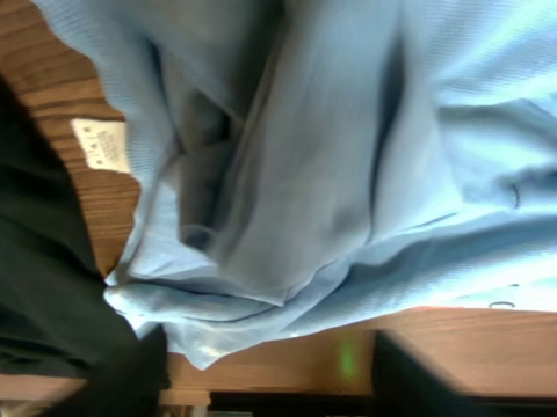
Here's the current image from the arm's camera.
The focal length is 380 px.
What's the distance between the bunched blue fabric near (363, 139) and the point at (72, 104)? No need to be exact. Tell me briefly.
Around 110 mm.

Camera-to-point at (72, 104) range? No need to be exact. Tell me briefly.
I'd estimate 141 mm.

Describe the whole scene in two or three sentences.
A crumpled light blue cloth item, possibly clothing, lies bunched up across a brown wood-grain surface, with a small pale tag sticking out on its left side. A black or very dark cloth lies along the left edge. Blurry dark shapes, likely the gripper's fingers, show at the bottom, with a small green glow on the surface between them.

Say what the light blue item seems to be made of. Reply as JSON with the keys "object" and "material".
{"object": "light blue item", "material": "fabric"}

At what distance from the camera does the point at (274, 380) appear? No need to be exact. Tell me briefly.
Around 367 mm.

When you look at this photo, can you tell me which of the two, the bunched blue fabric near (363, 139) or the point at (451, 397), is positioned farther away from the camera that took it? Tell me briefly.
The bunched blue fabric near (363, 139) is farther.

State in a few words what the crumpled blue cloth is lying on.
A brown wood-grain surface

